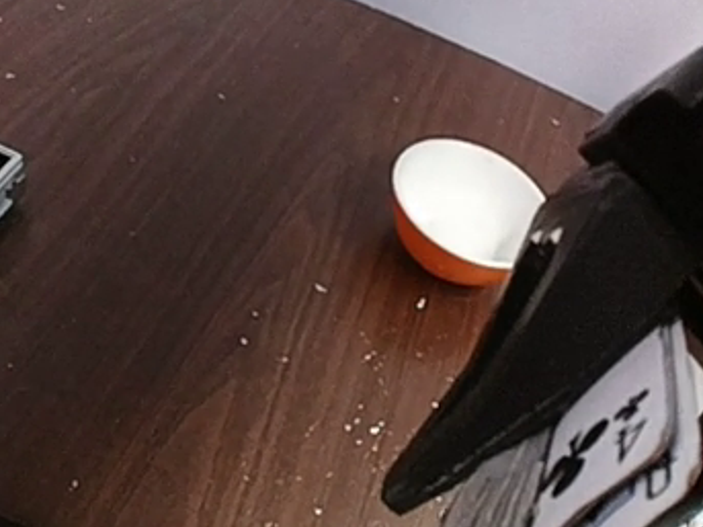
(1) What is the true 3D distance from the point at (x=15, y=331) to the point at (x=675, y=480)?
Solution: 361 millimetres
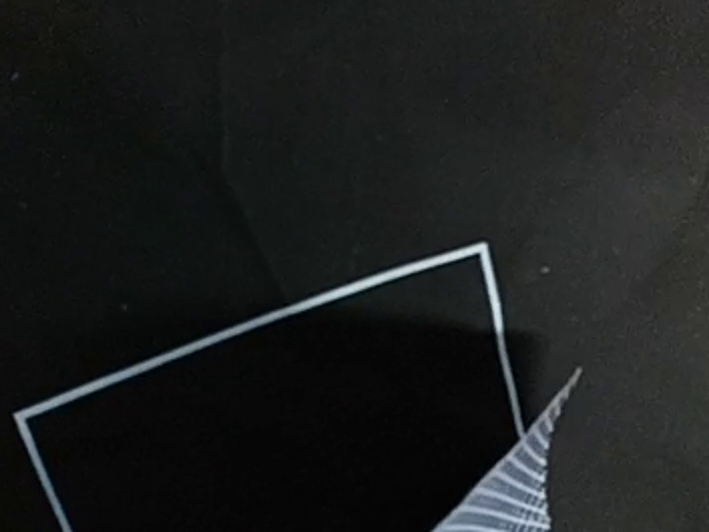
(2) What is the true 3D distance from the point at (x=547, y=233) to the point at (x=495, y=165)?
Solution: 19 millimetres
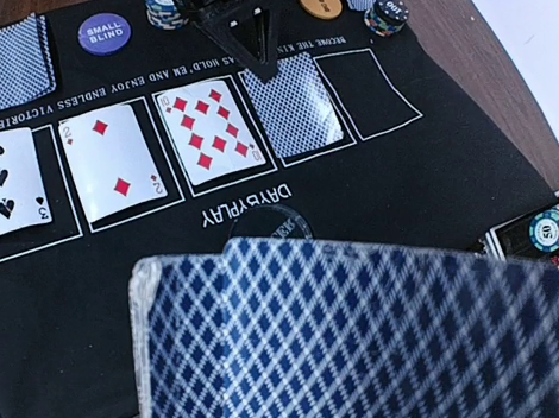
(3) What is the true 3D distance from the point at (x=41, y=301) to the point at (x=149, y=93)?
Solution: 179 millimetres
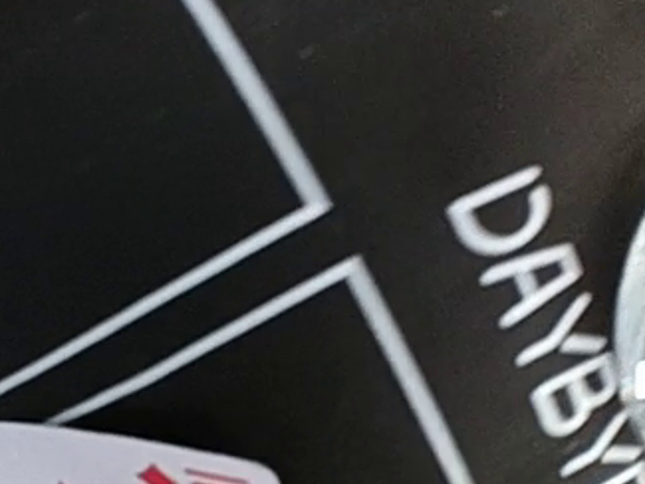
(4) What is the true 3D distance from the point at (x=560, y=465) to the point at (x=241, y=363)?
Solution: 44 millimetres
